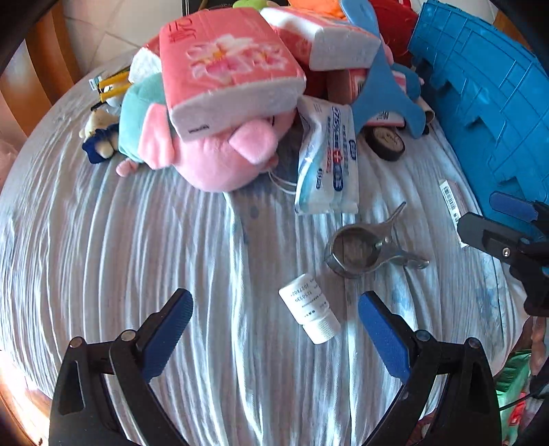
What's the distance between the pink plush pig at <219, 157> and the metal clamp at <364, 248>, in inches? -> roughly 5.8 in
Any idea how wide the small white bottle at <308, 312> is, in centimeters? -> Maybe 2.6 cm.
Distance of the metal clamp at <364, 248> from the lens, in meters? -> The camera is 0.182 m from the metal clamp at <364, 248>.
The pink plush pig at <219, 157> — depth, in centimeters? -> The camera is 15.5 cm from the pink plush pig at <219, 157>.
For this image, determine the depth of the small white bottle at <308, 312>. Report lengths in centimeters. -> 13.5 cm or so.
